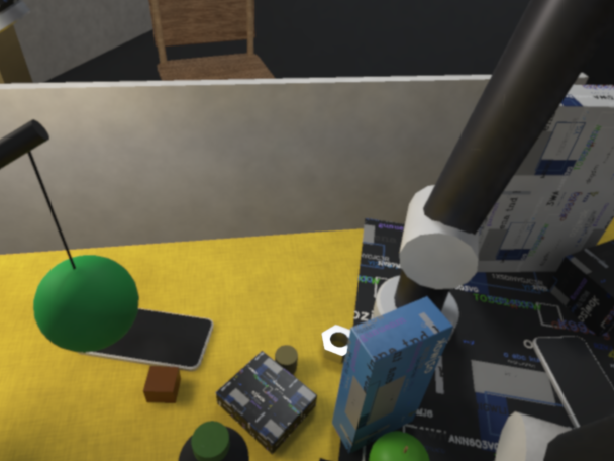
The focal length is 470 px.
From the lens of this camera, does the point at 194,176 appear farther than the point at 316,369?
Yes

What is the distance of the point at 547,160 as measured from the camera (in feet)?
1.931

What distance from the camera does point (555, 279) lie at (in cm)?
68.6

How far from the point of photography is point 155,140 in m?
0.934

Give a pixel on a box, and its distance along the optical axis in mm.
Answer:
(563, 185), 618 mm

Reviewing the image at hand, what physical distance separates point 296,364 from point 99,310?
339 mm

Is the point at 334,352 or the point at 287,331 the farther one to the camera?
the point at 287,331

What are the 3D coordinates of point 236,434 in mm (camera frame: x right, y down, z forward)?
(-63, 182, 425)

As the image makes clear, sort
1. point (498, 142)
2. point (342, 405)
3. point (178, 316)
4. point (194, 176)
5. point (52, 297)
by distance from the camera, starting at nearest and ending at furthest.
1. point (52, 297)
2. point (498, 142)
3. point (342, 405)
4. point (178, 316)
5. point (194, 176)

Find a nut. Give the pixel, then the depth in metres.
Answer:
(333,337), 0.608 metres

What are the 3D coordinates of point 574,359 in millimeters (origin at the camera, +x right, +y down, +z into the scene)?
(340, 164, 606)

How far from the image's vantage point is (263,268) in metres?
0.706

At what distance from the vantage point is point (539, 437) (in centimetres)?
36.8

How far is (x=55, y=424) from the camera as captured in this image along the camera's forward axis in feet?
1.698

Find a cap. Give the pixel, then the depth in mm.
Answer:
(287, 358), 564 mm

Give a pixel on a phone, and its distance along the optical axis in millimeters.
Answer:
(162,341), 594 millimeters

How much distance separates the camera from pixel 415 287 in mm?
568

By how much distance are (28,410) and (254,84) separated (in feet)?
2.082

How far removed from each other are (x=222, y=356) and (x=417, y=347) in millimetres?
274

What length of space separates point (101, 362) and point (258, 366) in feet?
0.634

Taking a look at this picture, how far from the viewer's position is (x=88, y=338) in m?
0.274
